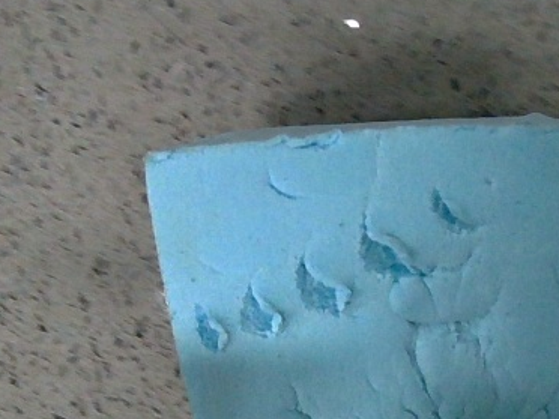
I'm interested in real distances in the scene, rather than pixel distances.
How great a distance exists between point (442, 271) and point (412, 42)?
0.077 meters

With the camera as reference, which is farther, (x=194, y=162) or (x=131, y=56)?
(x=131, y=56)

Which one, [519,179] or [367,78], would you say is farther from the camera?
[367,78]

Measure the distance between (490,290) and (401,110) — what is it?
72 millimetres

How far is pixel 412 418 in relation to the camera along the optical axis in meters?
0.067

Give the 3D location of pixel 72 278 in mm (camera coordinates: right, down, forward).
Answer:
(-50, 17, 150)

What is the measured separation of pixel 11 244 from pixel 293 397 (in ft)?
0.356

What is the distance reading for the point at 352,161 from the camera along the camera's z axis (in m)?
0.064

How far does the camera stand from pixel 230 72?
0.447 feet

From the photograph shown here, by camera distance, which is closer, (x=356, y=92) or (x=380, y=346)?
(x=380, y=346)

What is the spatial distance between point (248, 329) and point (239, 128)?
7.6 centimetres

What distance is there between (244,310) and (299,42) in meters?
0.081

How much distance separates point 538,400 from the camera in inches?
2.59

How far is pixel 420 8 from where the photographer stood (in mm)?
127

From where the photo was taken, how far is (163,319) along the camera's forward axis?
14.6cm

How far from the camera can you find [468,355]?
0.066 meters

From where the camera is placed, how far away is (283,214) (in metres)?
0.066

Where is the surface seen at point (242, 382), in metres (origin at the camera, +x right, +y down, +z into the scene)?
(-0.004, 0.020, 0.070)

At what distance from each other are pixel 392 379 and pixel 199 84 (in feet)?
0.299

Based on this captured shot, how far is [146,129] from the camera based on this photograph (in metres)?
0.142

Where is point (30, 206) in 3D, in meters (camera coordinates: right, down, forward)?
(-0.060, -0.001, 0.150)
